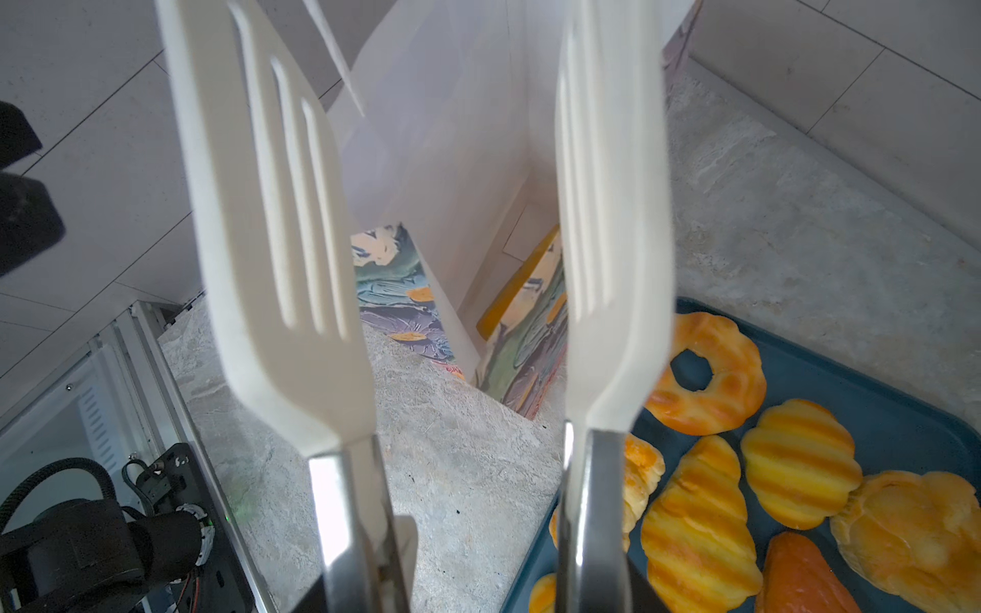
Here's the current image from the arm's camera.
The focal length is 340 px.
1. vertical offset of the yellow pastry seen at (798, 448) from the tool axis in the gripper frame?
10.3 cm down
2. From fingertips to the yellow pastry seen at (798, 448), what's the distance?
29.9 cm
